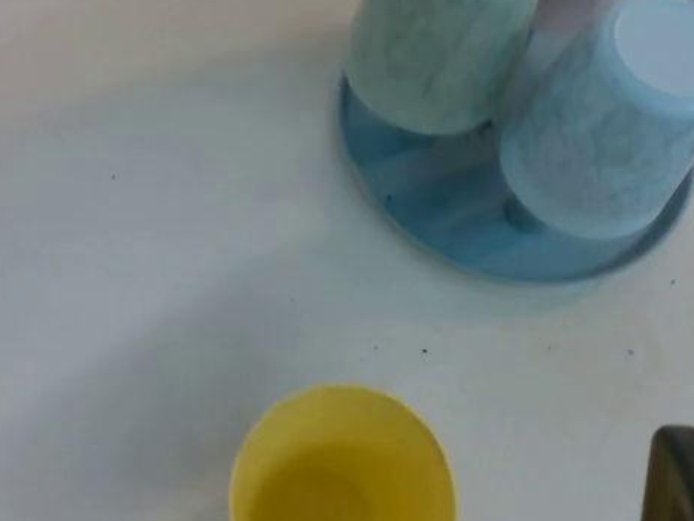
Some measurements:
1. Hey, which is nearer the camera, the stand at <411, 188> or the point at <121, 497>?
The point at <121, 497>.
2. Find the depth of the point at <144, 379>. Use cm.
About 42.1 centimeters.
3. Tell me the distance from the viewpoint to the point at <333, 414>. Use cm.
About 34.7 centimeters.
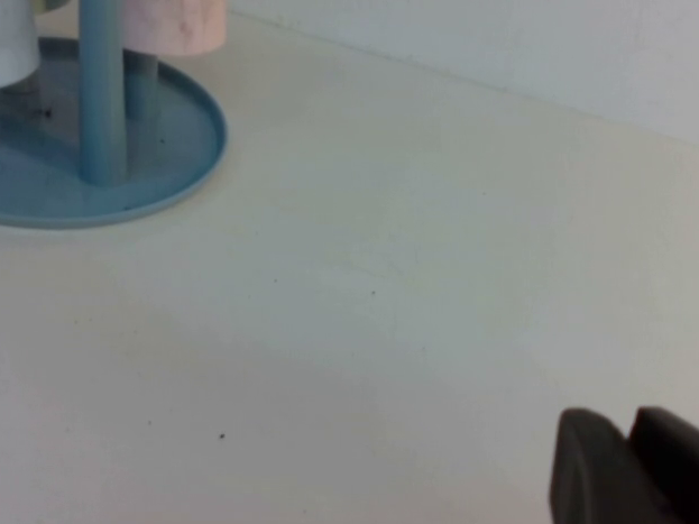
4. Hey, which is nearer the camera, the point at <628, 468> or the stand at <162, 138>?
The point at <628, 468>.
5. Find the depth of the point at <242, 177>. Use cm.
About 41.7 centimeters.
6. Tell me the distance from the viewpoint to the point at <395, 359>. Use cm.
About 32.9 centimeters.
